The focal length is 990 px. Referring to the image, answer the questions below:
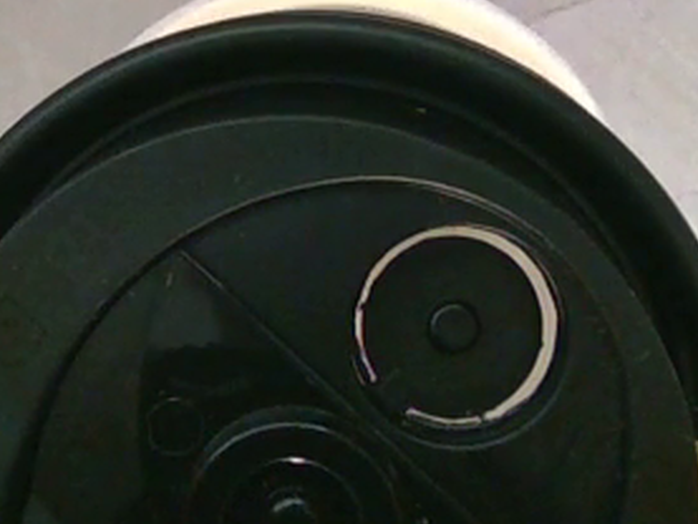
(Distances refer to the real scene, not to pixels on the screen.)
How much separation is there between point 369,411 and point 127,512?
0.023 metres

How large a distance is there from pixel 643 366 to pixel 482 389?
14 mm

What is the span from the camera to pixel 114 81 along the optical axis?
9.2cm

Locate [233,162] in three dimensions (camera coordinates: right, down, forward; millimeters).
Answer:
(-10, -8, 83)

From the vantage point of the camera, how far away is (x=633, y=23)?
0.816 feet

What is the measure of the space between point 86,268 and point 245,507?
2.5cm

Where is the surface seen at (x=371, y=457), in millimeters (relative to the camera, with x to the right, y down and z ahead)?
(2, 16, 88)

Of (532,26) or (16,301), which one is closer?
(16,301)

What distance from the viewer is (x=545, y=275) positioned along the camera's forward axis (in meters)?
0.086

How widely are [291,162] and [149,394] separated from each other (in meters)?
0.024

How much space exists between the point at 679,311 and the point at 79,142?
0.197 ft

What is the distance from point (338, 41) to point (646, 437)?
1.75 inches

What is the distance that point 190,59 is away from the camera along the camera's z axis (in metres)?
0.092

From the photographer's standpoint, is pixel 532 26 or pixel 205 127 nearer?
pixel 205 127

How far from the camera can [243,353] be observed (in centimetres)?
8.7

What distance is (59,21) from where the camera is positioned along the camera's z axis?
24.7 centimetres

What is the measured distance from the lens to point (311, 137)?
8.3 centimetres

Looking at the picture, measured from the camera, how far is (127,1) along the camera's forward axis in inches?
9.71

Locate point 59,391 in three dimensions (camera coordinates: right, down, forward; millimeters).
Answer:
(-25, 11, 86)

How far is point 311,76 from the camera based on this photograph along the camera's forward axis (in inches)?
3.70

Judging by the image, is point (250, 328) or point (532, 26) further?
point (532, 26)
